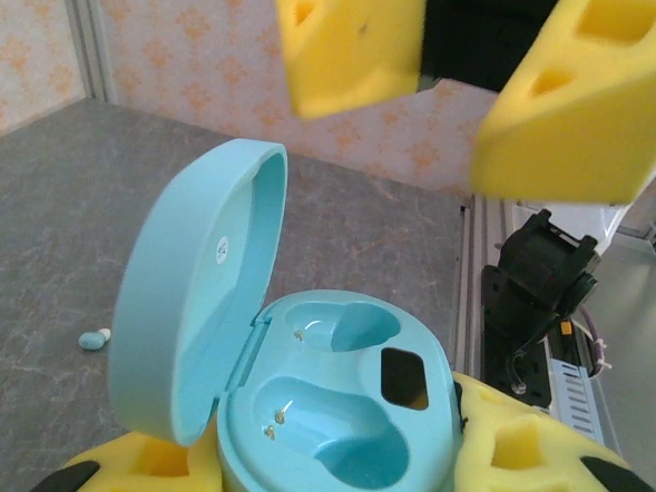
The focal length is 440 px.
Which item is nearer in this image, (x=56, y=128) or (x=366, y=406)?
(x=366, y=406)

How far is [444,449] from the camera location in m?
0.065

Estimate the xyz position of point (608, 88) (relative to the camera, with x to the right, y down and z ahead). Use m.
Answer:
(0.041, -0.023, 0.063)

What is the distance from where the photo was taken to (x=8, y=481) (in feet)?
1.053

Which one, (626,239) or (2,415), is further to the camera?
(626,239)

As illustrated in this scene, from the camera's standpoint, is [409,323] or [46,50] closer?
[409,323]

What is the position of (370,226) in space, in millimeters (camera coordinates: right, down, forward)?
(61, -28, 627)

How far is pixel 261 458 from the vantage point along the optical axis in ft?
0.192

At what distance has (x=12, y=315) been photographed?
429 mm

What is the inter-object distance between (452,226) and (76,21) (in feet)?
2.350

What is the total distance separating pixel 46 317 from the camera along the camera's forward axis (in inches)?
17.02

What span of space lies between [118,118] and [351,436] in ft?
2.699

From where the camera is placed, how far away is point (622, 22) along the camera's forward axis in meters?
0.071

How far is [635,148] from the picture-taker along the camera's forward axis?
7.2cm

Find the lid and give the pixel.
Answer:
(173, 295)

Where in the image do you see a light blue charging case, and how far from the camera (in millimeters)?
(349, 406), 73 millimeters

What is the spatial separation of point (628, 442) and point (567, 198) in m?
0.471

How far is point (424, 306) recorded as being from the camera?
52.2cm

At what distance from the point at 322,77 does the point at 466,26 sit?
0.235 feet
